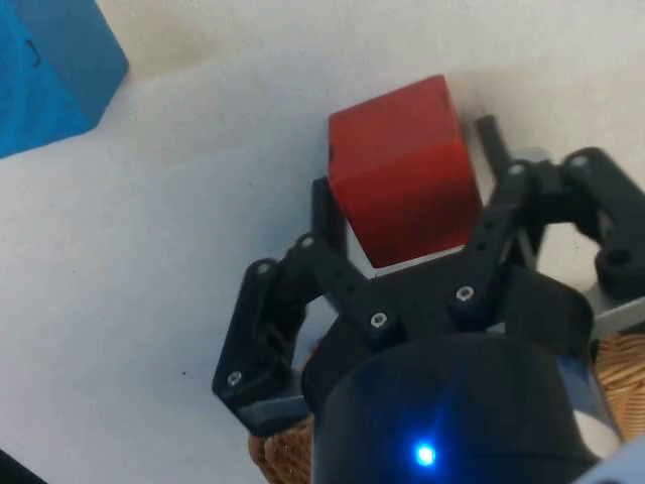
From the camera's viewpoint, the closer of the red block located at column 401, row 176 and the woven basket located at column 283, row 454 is the red block.
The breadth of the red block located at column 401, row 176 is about 4.7 cm.
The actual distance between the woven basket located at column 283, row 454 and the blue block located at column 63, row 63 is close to 22.2 cm.
